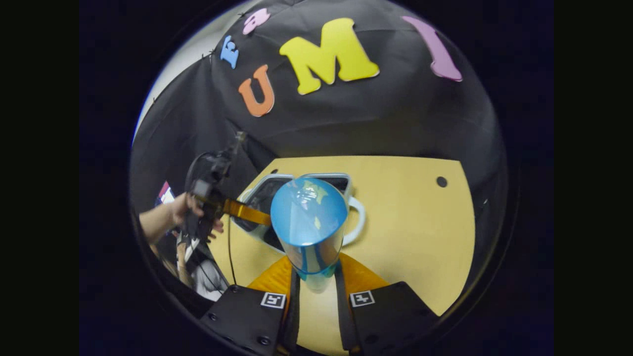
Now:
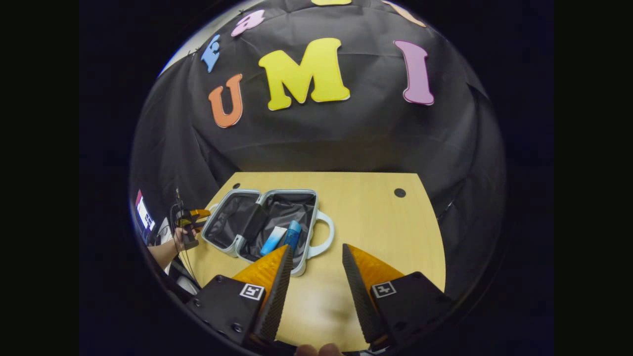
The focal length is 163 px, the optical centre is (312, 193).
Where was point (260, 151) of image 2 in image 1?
[296, 136]
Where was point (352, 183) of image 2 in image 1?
[391, 168]
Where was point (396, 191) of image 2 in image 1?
[438, 179]
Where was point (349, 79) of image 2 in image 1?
[373, 55]
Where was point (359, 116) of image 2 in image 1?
[392, 95]
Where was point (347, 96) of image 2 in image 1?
[376, 71]
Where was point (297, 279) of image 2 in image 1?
hidden
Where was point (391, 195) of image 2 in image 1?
[433, 183]
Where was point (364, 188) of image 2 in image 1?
[403, 173]
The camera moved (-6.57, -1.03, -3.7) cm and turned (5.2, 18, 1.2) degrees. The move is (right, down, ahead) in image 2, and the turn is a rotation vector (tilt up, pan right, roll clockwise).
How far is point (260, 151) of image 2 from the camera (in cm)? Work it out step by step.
Match in image 1: (296, 136)
Lens distortion: too large to triangulate
Depth: about 80.3 cm
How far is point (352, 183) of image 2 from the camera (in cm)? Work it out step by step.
Match in image 1: (391, 168)
Lens distortion: too large to triangulate
Depth: about 71.8 cm
